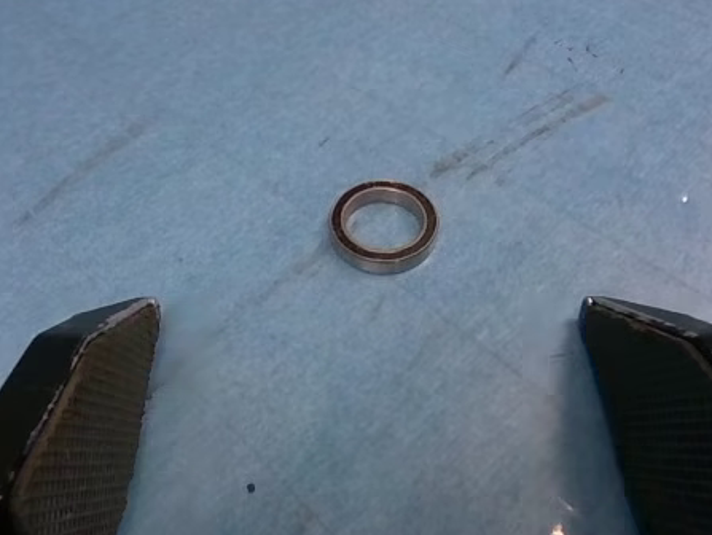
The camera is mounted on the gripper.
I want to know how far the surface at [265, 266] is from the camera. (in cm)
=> About 11.8cm
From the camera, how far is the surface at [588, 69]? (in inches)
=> About 5.9in
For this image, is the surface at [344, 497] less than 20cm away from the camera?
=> Yes
